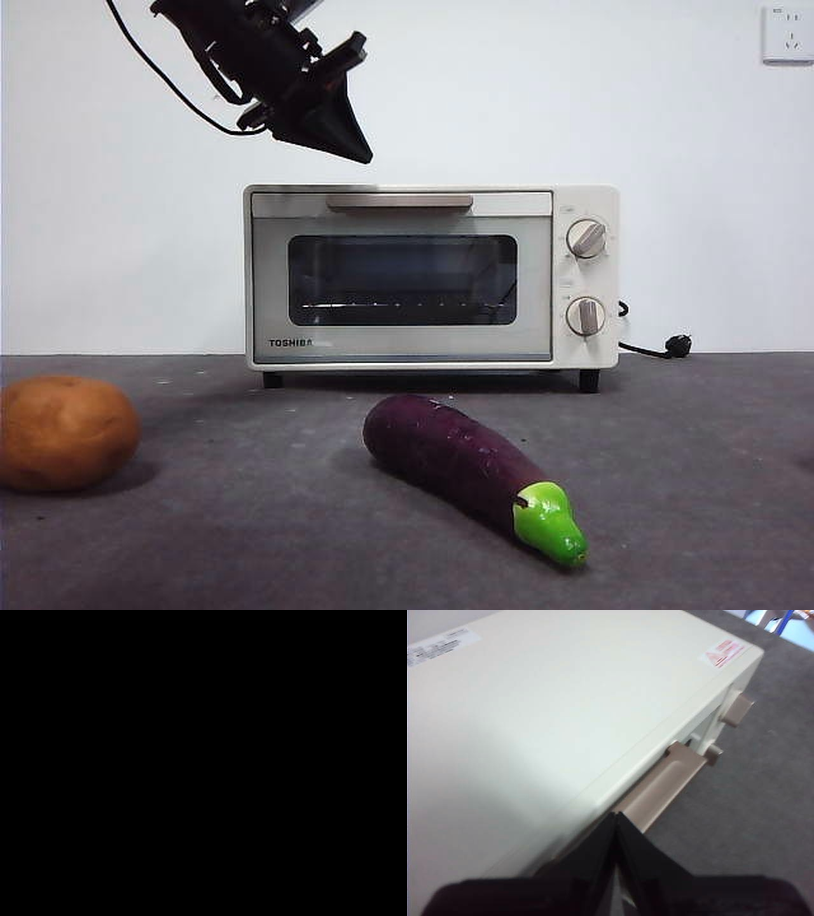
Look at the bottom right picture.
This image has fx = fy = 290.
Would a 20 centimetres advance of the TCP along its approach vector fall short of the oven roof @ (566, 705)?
No
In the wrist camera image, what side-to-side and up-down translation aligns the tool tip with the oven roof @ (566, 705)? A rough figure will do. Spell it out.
Left: four centimetres and up: four centimetres
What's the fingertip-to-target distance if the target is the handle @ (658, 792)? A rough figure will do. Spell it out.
Seven centimetres
